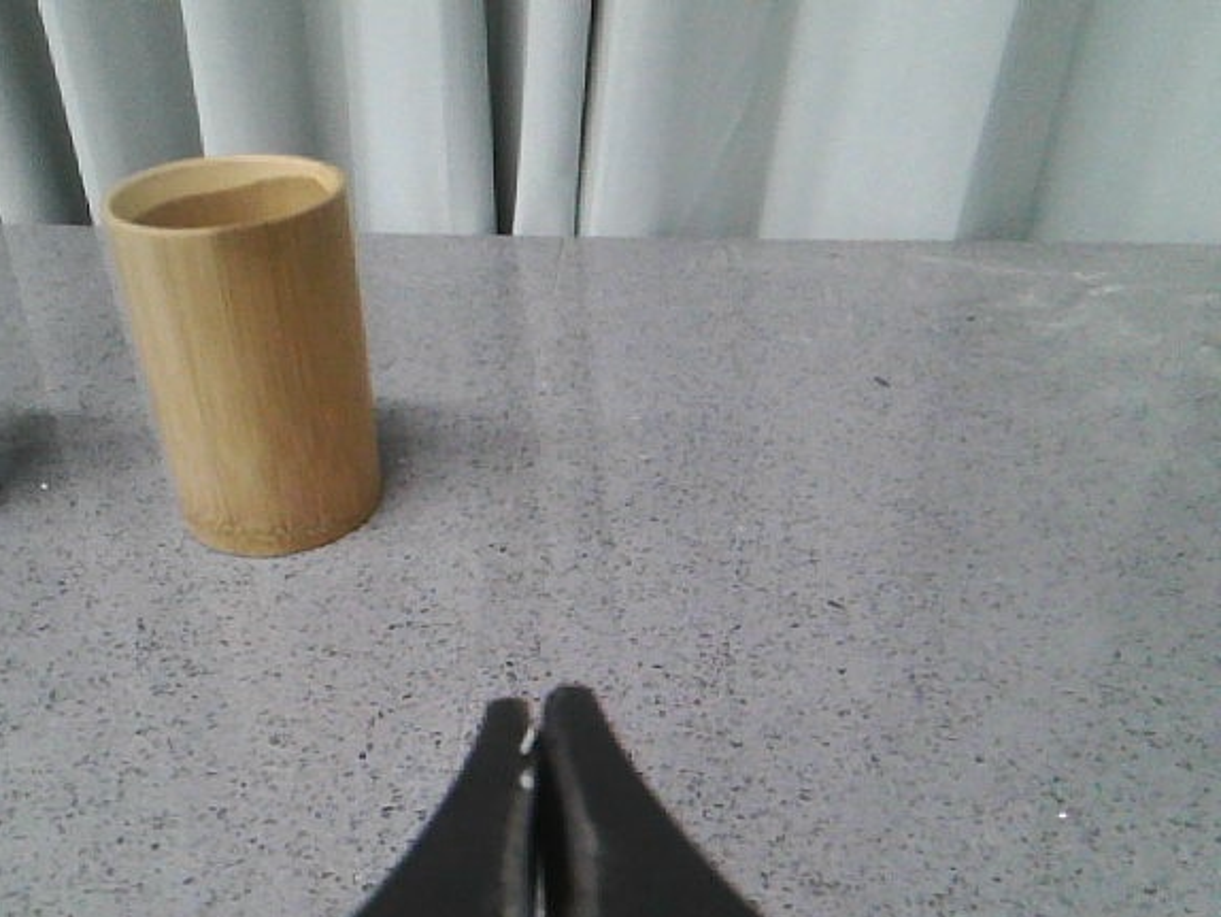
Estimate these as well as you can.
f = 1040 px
1. Would nudging the camera leftward bring the bamboo holder at x=235, y=249 closer to the middle of the view?
yes
2. If the robot kept only the right half of the image, would the bamboo holder at x=235, y=249 still be visible?
no
